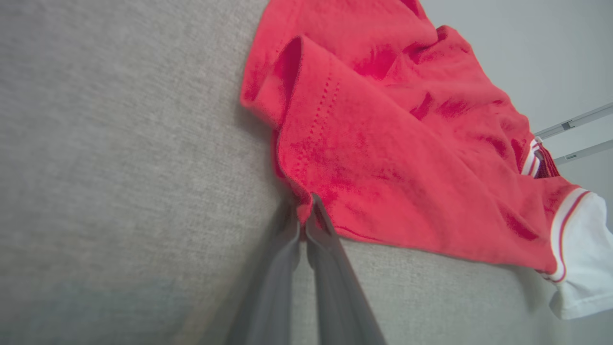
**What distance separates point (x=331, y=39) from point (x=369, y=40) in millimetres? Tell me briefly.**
Close to 31 millimeters.

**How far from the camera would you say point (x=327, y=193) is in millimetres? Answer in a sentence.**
The depth is 103 millimeters.

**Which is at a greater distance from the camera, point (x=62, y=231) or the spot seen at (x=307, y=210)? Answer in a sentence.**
The spot seen at (x=307, y=210) sits farther back.

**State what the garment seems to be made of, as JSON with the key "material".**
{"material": "fabric"}

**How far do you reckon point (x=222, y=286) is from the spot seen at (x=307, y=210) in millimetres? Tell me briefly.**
Looks like 37 millimeters.

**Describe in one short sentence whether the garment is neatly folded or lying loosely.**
It is lying loosely, with creases and folds.

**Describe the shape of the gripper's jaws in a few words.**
Narrow, tapering to thin tips.

